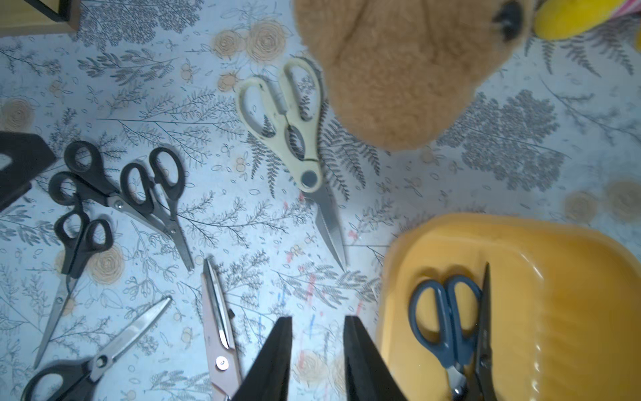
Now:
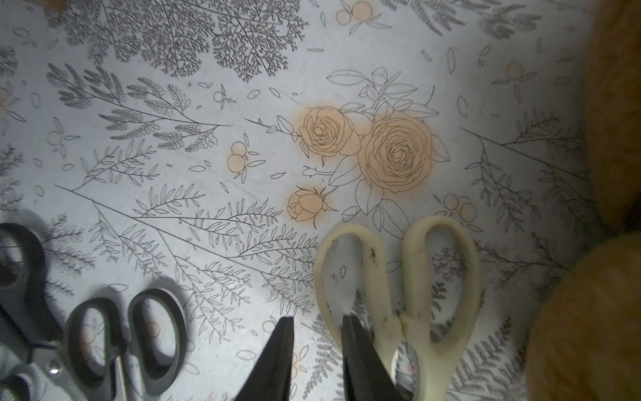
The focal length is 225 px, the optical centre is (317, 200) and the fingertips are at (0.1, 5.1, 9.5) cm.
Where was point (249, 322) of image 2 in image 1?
[214, 151]
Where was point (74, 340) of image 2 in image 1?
[126, 190]
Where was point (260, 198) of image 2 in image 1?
[203, 87]
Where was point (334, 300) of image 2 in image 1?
[254, 123]
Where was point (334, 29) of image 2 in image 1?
out of view
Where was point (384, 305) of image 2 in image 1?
[272, 108]
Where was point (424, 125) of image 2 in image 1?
[276, 22]
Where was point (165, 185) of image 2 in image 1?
[152, 99]
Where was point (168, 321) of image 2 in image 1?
[172, 162]
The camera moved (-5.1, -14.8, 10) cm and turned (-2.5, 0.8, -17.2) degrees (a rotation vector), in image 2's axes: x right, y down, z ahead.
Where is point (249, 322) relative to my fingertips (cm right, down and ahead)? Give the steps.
Same point in image 1: (214, 151)
Lens distortion: small
Without the rotation = (214, 151) rotated by (2.5, -0.8, 17.2) degrees = (230, 111)
Disparity in y = 111 - 322 = -211 px
Pixels from centre = 111 - 200 = -89 px
Depth = (focal length · move down - pixels from centre · move ahead) / disparity = (225 · (-14.8) - (-89) · 10) / (-211) = (-3330 - (-890)) / (-211) = -2440 / (-211) = 11.6 cm
Right of the camera ≈ -3.5 cm
Down from the camera ≈ 5.9 cm
From the fingertips = (right, down, depth) - fingertips = (-3.5, 5.9, 11.6) - (0.1, 5.1, 9.5) = (-3.6, 0.8, 2.1) cm
Between the fingers? maybe
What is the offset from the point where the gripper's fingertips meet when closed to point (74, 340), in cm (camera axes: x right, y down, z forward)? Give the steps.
Same point in image 1: (126, 190)
Lens distortion: small
Without the rotation = (126, 190) rotated by (2.5, -0.8, 17.2) degrees = (132, 122)
Disparity in y = 122 - 340 = -218 px
Pixels from centre = 122 - 200 = -78 px
Depth = (focal length · move down - pixels from centre · move ahead) / disparity = (225 · (-14.8) - (-78) · 10) / (-218) = (-3330 - (-780)) / (-218) = -2550 / (-218) = 11.7 cm
Right of the camera ≈ -12.7 cm
Down from the camera ≈ 6.8 cm
From the fingertips = (right, down, depth) - fingertips = (-12.7, 6.8, 11.7) - (0.1, 5.1, 9.5) = (-12.8, 1.7, 2.2) cm
Between the fingers? no
